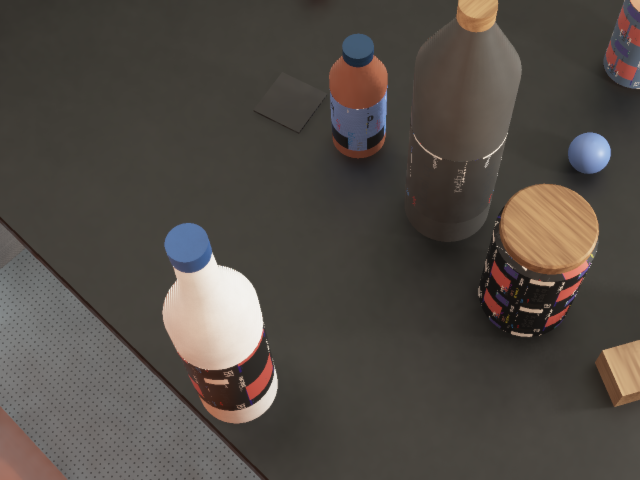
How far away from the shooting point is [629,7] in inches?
38.03

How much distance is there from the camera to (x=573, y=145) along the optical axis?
98.5 cm

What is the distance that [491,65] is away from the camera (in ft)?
2.464

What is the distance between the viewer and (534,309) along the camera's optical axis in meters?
0.861

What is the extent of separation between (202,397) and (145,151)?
0.312m

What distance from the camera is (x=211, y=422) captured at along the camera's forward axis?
900mm

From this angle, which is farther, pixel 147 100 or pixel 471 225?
pixel 147 100

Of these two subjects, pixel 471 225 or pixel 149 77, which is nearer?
pixel 471 225

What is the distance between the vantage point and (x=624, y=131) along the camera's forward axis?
1.029 m

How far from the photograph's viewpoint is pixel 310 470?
876 millimetres

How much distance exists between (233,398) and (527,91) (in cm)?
48.6

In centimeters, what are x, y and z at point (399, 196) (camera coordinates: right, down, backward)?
(8.4, -4.6, -100.4)

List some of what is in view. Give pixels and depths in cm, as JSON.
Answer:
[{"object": "jar", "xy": [537, 259], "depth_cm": 79.5}, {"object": "bottle", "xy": [358, 98], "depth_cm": 93.2}]

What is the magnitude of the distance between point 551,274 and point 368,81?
263 mm

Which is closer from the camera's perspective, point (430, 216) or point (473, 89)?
point (473, 89)

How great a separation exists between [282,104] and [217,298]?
16.06 inches

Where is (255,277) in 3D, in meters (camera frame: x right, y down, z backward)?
(-0.065, 0.038, -0.967)

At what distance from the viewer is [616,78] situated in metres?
1.048
